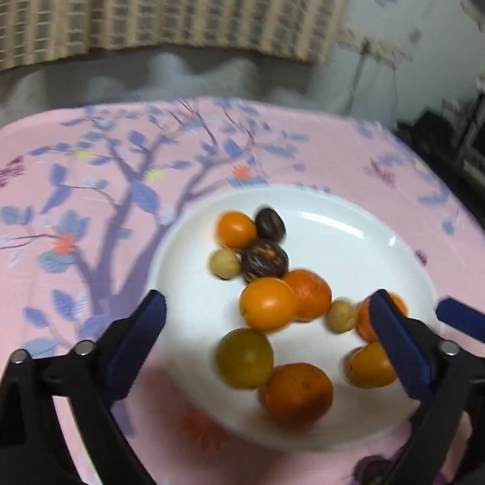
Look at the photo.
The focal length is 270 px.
To drag the white oval plate at (334, 238) toward the middle of the image, which side of it do you hold, right or left?
A: right B: left
B
To slide the white oval plate at (334, 238) away from the centre of the photo, which side of it should I push, left or right?
A: left B: right
A
